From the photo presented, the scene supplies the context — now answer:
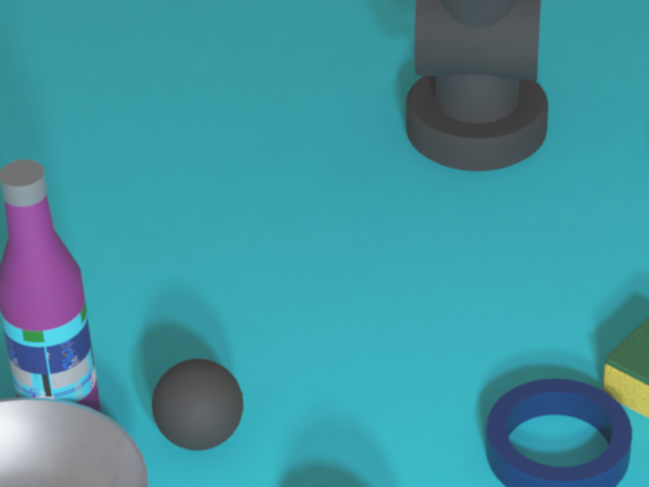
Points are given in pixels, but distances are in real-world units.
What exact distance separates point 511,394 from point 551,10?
55.6 centimetres

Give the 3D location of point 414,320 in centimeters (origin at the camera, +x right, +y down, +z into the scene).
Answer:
(7.1, 6.0, 151.9)

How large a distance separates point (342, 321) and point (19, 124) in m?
0.40

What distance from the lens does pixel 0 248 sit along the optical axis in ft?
5.26

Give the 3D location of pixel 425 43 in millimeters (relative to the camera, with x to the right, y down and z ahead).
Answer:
(84, -165, 1601)

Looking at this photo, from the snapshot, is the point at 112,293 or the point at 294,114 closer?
the point at 112,293

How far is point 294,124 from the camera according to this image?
5.660ft

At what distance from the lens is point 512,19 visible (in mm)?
1587

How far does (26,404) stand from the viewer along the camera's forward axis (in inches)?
54.73

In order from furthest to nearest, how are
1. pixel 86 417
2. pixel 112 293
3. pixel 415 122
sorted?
pixel 415 122 > pixel 112 293 > pixel 86 417

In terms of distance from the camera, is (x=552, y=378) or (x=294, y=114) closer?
(x=552, y=378)

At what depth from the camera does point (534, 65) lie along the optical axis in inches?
63.17

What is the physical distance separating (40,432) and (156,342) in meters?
0.15

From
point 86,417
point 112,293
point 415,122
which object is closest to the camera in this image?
point 86,417

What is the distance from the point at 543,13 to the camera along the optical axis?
1852 mm

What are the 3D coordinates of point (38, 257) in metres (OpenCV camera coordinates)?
(-0.196, 0.010, 1.324)

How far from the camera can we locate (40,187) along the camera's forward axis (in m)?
1.30

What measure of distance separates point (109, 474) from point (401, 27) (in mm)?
641

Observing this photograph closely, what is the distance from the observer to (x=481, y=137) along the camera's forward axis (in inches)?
64.69

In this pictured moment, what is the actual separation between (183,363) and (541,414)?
0.27 metres

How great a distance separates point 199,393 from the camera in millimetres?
1374

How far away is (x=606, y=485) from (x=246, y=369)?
293 millimetres

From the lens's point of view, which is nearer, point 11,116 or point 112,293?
point 112,293
